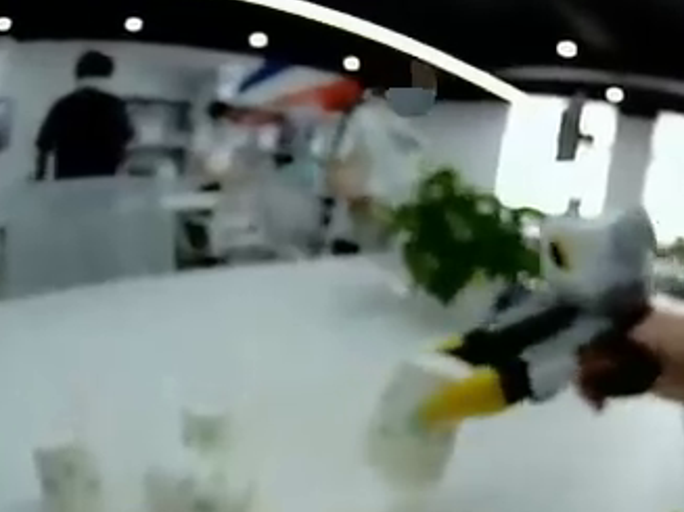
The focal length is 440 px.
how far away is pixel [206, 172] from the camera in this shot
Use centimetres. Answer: 457.0
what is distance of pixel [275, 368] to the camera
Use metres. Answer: 0.638
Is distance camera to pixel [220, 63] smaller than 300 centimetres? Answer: no
